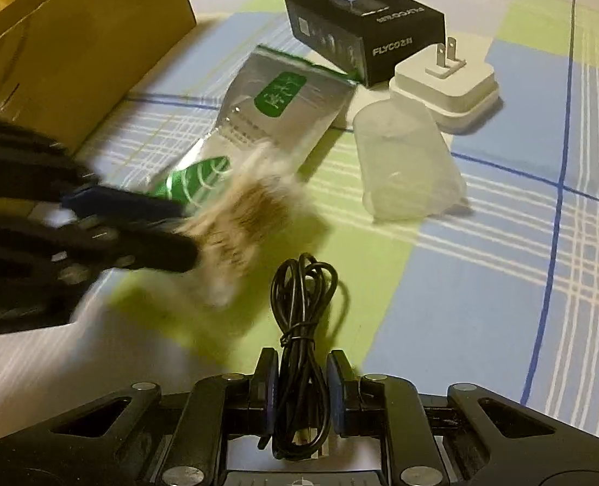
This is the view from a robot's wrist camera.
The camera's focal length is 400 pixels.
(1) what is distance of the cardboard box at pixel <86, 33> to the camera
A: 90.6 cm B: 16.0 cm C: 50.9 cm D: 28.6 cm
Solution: D
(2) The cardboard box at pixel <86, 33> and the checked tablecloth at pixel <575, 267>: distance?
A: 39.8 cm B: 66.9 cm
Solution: A
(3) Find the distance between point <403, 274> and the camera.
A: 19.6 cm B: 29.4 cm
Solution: A
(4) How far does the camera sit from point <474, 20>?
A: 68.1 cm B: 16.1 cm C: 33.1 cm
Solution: C
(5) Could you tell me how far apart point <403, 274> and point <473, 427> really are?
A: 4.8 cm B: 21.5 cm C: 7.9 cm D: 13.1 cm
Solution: D
